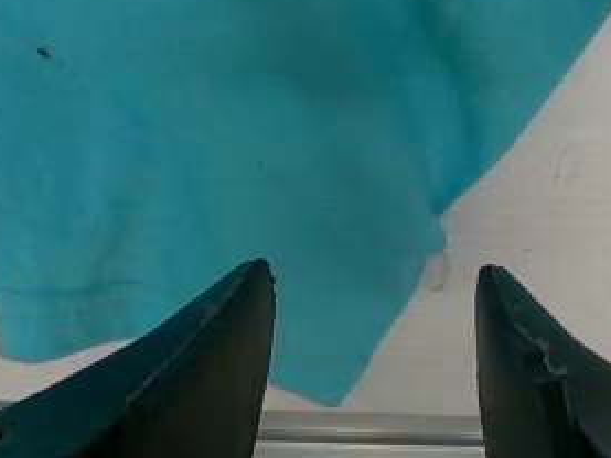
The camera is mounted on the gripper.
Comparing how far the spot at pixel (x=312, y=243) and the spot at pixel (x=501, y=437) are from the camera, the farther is the spot at pixel (x=312, y=243).
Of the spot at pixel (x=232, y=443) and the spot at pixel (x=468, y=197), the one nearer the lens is the spot at pixel (x=232, y=443).
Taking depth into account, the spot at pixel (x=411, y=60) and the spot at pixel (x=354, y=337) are 9 cm apart.
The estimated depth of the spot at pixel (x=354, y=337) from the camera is 25 cm.
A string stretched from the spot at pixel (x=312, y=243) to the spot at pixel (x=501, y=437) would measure 12 cm.
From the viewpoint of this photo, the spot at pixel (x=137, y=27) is 20 cm away.
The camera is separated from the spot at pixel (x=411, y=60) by 20 cm.
